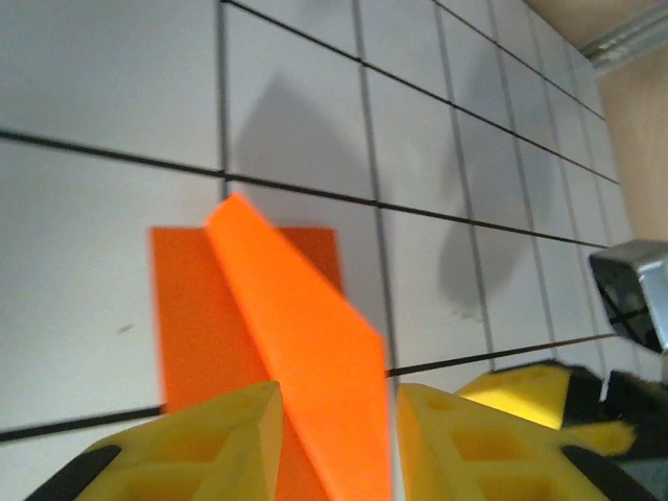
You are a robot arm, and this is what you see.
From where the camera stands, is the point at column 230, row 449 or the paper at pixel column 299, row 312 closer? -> point at column 230, row 449
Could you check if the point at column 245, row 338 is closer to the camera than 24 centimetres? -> Yes.
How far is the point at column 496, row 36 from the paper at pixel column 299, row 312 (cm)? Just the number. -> 39.3
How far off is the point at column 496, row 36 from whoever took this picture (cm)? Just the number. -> 42.1
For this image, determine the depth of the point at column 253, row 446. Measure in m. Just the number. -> 0.065
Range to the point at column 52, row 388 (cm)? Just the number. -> 13.6
